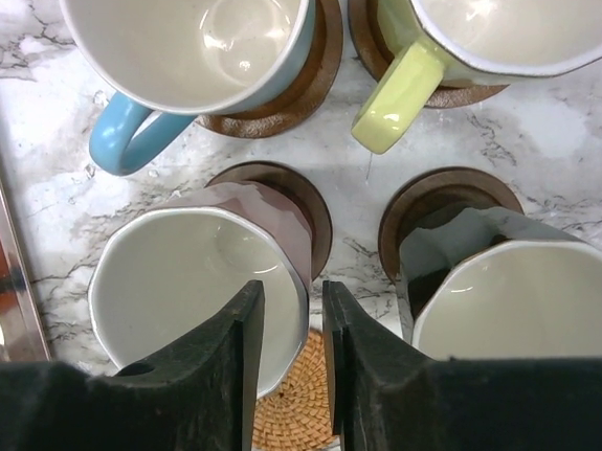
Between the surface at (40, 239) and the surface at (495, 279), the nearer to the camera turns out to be the surface at (495, 279).
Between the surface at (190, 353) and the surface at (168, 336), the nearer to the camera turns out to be the surface at (190, 353).
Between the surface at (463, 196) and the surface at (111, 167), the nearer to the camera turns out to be the surface at (111, 167).
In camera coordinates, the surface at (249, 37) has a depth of 23 centimetres.
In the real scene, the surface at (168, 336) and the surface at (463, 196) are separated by 18 centimetres, point to point.
